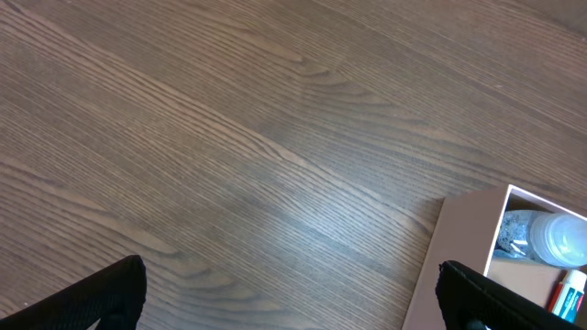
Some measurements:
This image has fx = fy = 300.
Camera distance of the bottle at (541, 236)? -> about 241 millimetres
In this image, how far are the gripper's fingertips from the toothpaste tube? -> about 403 millimetres
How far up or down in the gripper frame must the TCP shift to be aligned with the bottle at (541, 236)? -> down: 86 millimetres
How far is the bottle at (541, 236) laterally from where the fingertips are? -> right: 202 millimetres
